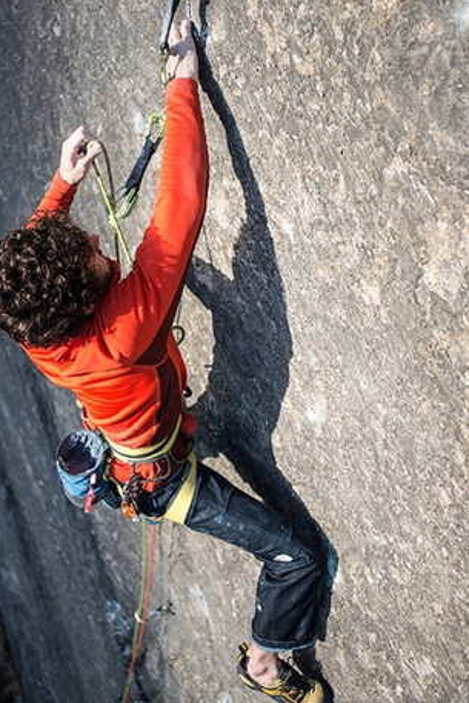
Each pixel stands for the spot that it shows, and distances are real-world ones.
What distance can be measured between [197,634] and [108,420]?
147 centimetres

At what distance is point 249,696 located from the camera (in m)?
2.85

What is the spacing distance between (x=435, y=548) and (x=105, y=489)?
37.7 inches

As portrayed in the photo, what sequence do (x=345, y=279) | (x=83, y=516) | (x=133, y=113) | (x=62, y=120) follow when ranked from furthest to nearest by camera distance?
1. (x=83, y=516)
2. (x=62, y=120)
3. (x=133, y=113)
4. (x=345, y=279)

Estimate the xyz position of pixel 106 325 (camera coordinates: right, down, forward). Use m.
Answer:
(-0.28, -0.06, 1.70)

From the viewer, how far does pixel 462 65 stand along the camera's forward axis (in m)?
1.36

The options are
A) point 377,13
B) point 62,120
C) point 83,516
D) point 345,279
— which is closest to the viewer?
point 377,13

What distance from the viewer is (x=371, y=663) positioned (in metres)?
2.22

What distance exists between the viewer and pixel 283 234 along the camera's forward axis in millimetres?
1896

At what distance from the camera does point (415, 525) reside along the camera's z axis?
6.19 ft

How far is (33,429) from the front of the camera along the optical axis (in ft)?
12.7

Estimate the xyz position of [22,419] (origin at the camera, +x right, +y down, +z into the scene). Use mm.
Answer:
(-1085, 345, 3949)

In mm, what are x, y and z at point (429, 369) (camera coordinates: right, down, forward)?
(414, 38, 1670)

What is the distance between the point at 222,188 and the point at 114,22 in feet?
2.07

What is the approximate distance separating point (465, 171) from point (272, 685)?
1697mm

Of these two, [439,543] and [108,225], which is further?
[108,225]

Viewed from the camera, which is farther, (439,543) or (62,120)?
(62,120)

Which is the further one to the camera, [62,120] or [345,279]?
[62,120]

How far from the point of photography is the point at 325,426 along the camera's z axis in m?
2.05

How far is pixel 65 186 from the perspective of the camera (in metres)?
2.01

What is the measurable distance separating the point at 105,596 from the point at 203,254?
210 centimetres

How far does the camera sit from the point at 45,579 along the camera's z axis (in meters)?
4.25

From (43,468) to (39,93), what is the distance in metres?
1.90
